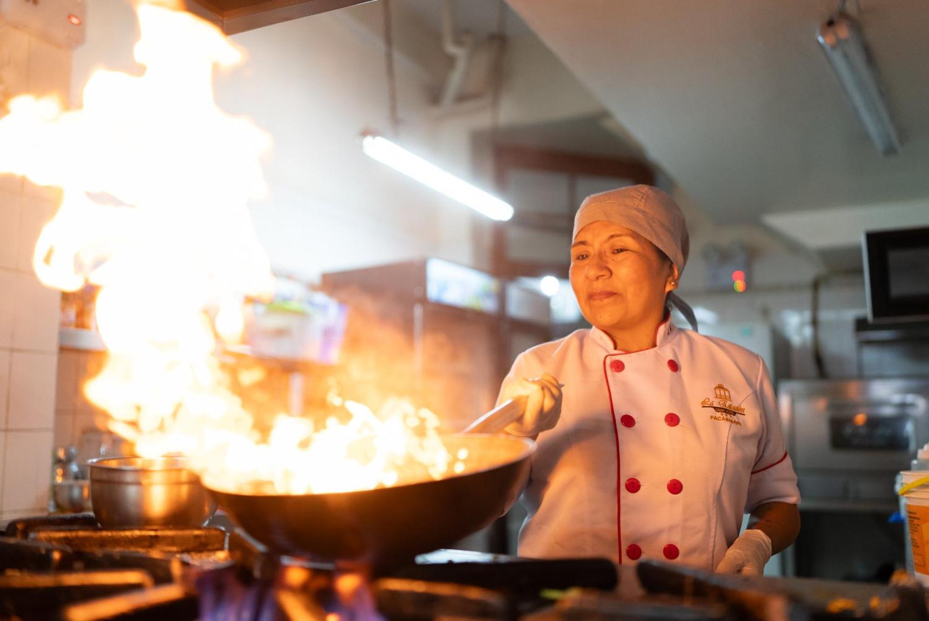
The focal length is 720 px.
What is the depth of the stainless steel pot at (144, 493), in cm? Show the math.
Endpoints: (90, 498), (212, 498)
Real size ≈ 20.5 cm
Size in the image = 212 - 90 = 122 px
Depth = focal length · real size / size in the image = 720 · 20.5 / 122 = 121.0 cm
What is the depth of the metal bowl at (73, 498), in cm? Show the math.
Endpoints: (52, 495), (90, 495)
Real size ≈ 14.2 cm
Size in the image = 90 - 52 = 38 px
Depth = focal length · real size / size in the image = 720 · 14.2 / 38 = 269.1 cm
